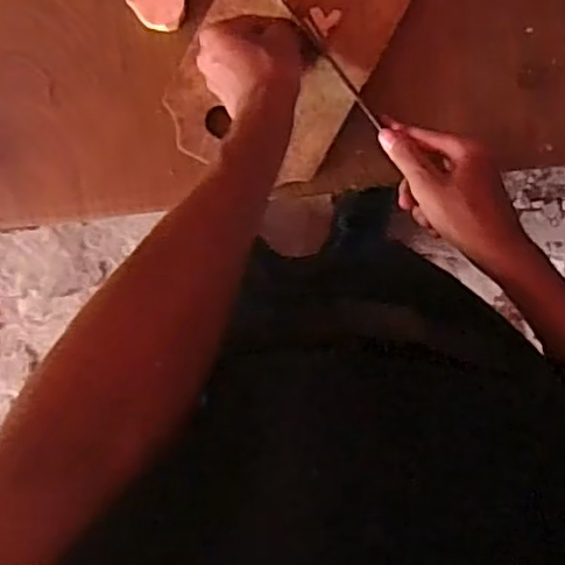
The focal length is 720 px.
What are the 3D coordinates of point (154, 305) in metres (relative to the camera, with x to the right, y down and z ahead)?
(-0.057, 0.010, 0.349)

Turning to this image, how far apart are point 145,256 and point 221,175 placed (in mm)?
83

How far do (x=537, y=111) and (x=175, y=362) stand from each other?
0.420 m

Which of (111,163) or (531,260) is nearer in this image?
(531,260)

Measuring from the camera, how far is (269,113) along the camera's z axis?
465 mm

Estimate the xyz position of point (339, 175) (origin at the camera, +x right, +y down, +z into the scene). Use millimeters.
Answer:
(50, -93, 619)

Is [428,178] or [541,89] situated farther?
[541,89]

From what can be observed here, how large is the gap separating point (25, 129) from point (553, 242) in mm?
1104

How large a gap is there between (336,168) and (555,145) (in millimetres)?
197

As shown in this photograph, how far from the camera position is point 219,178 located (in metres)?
0.416

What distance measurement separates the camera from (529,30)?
0.592m

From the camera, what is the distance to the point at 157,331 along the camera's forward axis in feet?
1.128

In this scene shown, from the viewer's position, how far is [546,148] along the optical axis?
610 mm

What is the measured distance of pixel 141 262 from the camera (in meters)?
0.356

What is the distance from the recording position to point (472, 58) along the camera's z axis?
1.977 feet

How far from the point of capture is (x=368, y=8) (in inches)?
22.82

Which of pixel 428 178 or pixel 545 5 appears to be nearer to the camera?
pixel 428 178

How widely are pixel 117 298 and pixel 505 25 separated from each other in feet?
1.424

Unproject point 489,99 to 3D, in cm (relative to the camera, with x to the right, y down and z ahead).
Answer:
(18.1, -16.1, 60.4)

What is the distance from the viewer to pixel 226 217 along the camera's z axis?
41.3cm

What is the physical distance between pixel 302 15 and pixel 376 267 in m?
0.701
